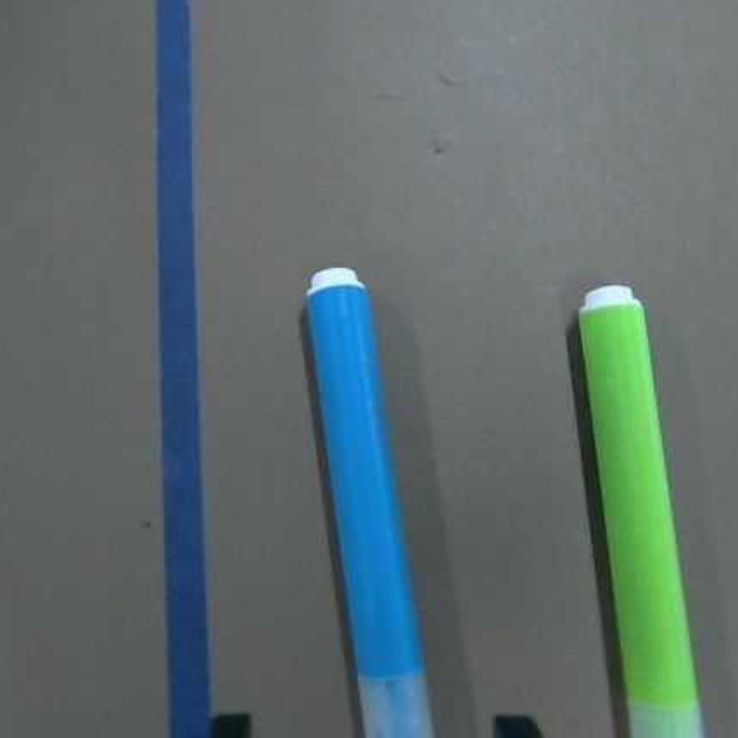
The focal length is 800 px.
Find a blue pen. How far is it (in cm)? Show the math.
Position in the image: (365, 496)
Edges: (335, 509), (397, 500)
Apparent span = √((397 − 335)² + (509 − 500)²) = 63 px
Physical span ≈ 1.5 cm
Distance from the camera = focal length × physical span ÷ apparent span = 800 × 1.5 ÷ 63 = 19.0 cm
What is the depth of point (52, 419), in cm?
20.7
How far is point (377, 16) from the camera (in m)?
0.23
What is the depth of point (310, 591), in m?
0.19
